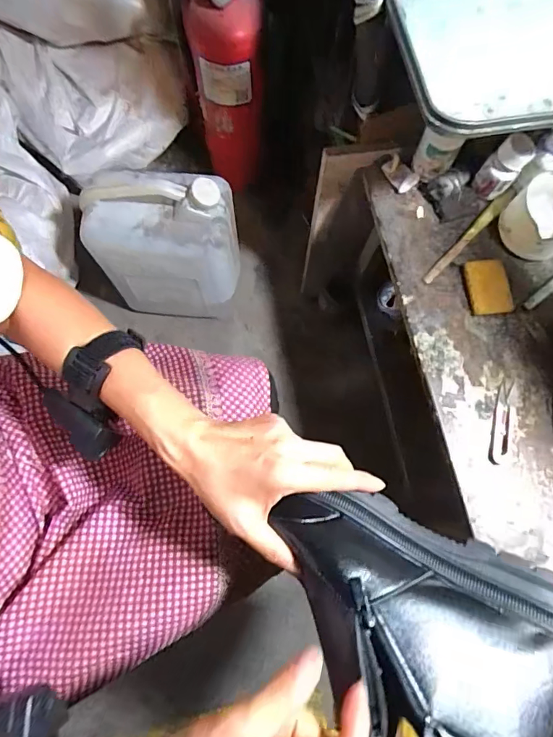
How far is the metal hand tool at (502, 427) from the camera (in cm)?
53.0
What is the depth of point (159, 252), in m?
0.750
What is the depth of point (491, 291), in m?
0.565
